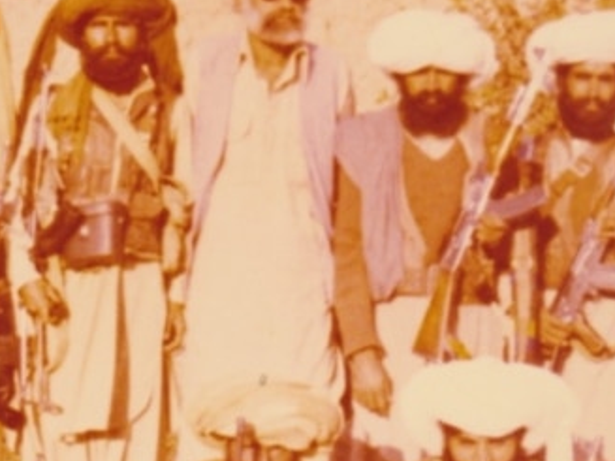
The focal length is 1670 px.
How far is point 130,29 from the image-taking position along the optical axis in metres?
5.64

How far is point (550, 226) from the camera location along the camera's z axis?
581 cm

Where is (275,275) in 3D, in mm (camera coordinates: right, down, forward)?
(-110, 156, 5753)

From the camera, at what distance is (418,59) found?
566 centimetres

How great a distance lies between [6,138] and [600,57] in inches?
80.9

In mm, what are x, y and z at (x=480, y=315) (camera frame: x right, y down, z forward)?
(599, 293, 5775)

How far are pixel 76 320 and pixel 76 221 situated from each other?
36 cm

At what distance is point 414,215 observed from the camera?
5.74 meters

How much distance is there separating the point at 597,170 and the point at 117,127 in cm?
165

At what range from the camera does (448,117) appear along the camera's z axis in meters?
5.75

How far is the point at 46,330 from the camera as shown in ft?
18.9

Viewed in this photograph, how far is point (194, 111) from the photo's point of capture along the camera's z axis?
5.76 meters

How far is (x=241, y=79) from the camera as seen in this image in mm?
5767

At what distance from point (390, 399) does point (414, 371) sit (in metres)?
0.13

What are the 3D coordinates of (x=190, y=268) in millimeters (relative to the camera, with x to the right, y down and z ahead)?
(-407, 131, 5814)

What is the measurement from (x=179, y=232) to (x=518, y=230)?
1.17 m

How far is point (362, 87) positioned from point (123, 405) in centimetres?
172

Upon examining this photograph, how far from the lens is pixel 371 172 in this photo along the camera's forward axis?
5.70 m
